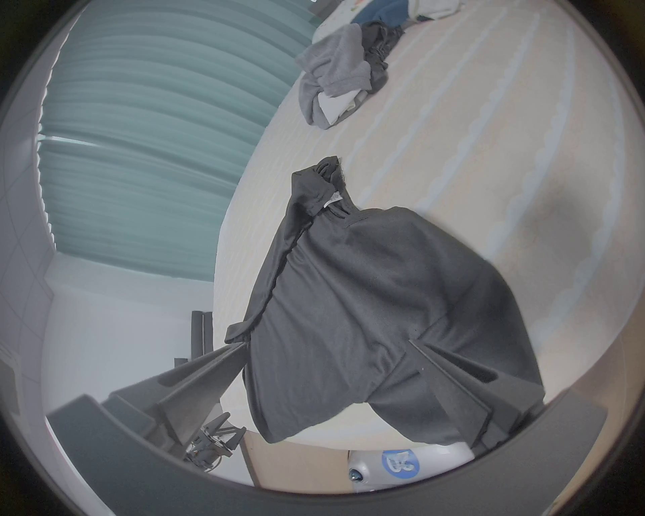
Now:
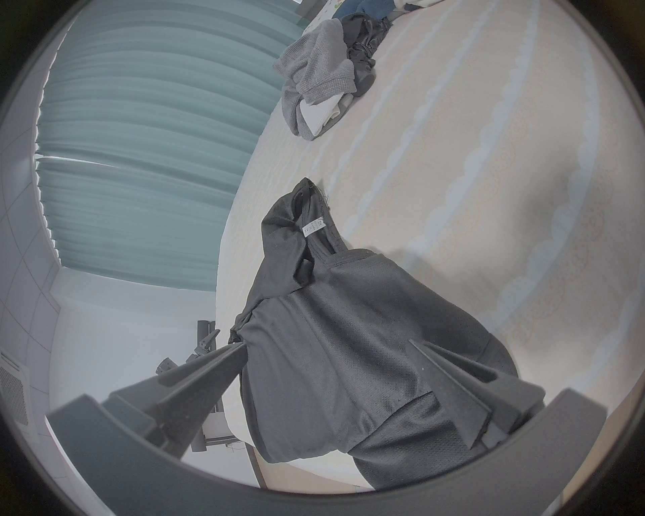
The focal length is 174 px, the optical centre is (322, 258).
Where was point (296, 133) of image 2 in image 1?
[311, 122]
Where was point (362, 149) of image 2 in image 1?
[376, 136]
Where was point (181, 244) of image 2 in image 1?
[179, 232]
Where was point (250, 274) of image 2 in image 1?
[257, 252]
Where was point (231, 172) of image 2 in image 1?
[232, 162]
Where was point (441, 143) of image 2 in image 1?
[440, 132]
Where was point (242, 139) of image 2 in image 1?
[245, 130]
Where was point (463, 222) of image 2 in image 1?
[457, 186]
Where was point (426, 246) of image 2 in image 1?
[429, 205]
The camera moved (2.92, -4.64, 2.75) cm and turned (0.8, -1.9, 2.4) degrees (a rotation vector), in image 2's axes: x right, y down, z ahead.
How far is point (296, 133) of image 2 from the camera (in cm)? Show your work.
Match in image 1: (311, 122)
Lens distortion: too large to triangulate
Depth by eye ≈ 35.3 cm
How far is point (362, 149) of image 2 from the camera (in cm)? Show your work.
Match in image 1: (376, 136)
Lens distortion: too large to triangulate
Depth by eye ≈ 19.0 cm
